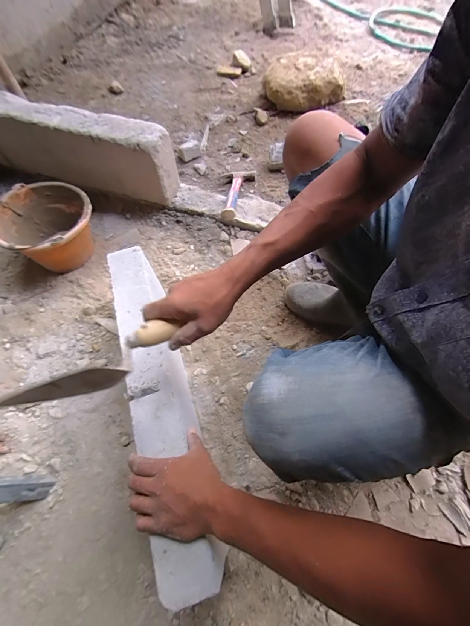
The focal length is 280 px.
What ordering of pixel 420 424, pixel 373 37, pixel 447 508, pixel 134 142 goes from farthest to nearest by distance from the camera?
pixel 373 37 → pixel 134 142 → pixel 447 508 → pixel 420 424

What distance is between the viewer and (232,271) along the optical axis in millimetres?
346

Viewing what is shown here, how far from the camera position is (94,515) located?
21.78 inches

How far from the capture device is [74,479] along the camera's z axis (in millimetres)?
580

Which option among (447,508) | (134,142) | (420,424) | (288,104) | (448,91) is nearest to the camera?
(448,91)

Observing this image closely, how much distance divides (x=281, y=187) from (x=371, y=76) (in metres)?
0.848

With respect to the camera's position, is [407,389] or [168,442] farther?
[168,442]

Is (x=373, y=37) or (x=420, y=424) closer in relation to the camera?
(x=420, y=424)

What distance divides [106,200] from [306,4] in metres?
1.824

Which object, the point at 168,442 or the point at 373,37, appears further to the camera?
the point at 373,37

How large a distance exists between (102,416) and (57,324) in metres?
0.298

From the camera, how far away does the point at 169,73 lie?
1303 millimetres

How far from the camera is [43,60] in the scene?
3.941ft

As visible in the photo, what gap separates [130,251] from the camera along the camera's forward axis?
600mm

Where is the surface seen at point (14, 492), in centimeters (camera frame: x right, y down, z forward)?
(-40.8, 33.2, 50.9)

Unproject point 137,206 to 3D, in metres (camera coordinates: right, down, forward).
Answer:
(-0.325, -0.355, 0.917)

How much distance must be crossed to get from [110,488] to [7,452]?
0.814ft

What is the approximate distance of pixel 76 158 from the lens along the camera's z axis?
0.824 m

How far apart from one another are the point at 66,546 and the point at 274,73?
5.281 feet

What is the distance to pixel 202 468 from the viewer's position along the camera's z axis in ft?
1.262

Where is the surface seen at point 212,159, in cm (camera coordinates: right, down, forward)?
(-8.6, -59.2, 105.9)

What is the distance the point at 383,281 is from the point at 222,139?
1.025 m

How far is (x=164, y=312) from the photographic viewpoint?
0.352 meters
